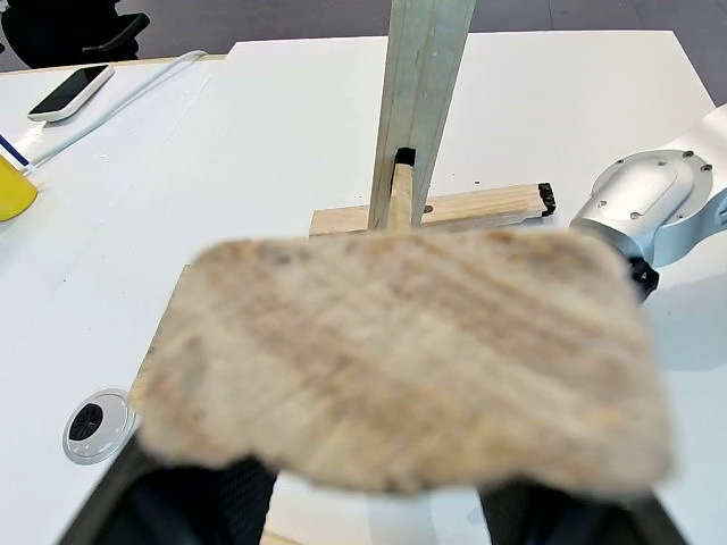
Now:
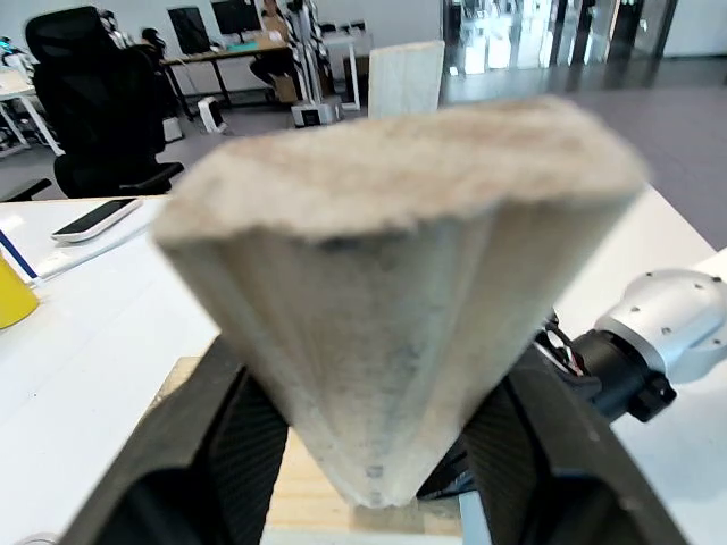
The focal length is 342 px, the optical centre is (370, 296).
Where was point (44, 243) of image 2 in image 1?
[23, 124]
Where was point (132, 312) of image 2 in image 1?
[134, 199]
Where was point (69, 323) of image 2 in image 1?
[75, 210]
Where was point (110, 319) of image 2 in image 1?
[115, 206]
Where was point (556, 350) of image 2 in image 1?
hidden
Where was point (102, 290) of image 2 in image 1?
[98, 175]
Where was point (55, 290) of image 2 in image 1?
[49, 176]
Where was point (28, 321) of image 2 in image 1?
[34, 210]
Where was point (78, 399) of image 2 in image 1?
[106, 282]
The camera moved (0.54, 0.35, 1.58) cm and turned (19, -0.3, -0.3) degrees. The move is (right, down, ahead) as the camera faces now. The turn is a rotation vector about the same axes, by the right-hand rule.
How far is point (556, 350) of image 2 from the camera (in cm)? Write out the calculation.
In image 1: hidden, so can't triangulate
Depth ≈ 21.2 cm
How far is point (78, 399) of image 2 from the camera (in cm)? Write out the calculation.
In image 1: (106, 282)
Lens distortion: small
Corrected for the turn = (106, 282) rotated by (-19, 0.3, 0.3) degrees = (98, 397)
Shift in x = 98 - 78 = 20 px
Pixels from centre = 98 - 370 = -272 px
Depth = (focal length * move right - pixels from centre * move ahead) / shift = (342 * 0.54 - (-272) * 1.58) / 20 = (184.68 - (-429.76)) / 20 = 614.44 / 20 = 30.7 cm
